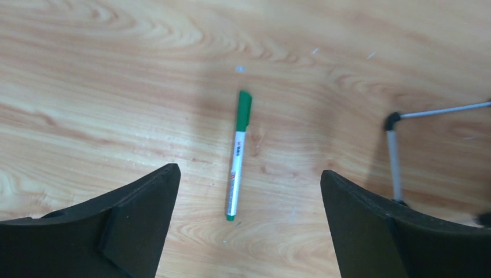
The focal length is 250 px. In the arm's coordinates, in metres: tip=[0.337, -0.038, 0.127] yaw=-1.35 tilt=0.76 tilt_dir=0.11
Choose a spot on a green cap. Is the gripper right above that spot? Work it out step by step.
Green cap: at (244, 95)
Where the gripper would land: (239, 146)
Offset right in the picture ≈ 0.005 m
Offset up in the picture ≈ 0.052 m
Picture right, in the arm's axes = (cos(yaw), sin(yaw)) = (cos(-1.35), sin(-1.35)) = (0.219, -0.976)
Picture up, in the arm's axes = (-sin(yaw), cos(yaw)) = (0.976, 0.219)
Move = offset right * picture right + offset up * picture up = 0.005 * (0.219, -0.976) + 0.052 * (0.976, 0.219) = (0.052, 0.007) m
New position = tip + move = (0.337, -0.038) + (0.052, 0.007) = (0.389, -0.031) m
Length of the move = sqrt(0.052^2 + 0.007^2) = 0.052 m
Lined up (within 0.02 m)? 0.052 >= 0.02, so no
